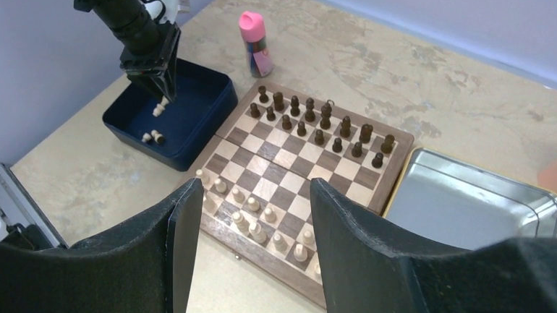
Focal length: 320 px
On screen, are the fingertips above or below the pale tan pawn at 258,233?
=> The fingertips appear above the pale tan pawn at 258,233 in the picture.
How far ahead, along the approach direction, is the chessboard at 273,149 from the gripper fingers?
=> Measured along the approach axis, the fingertips are short of the chessboard at 273,149 by 9.3 inches.
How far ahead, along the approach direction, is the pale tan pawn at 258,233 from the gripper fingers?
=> Measured along the approach axis, the fingertips are short of the pale tan pawn at 258,233 by 3.6 inches.
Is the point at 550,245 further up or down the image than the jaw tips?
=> In the image, the point at 550,245 appears further down.
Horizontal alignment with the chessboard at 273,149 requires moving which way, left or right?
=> With the gripper as reference, the chessboard at 273,149 sits to the right.
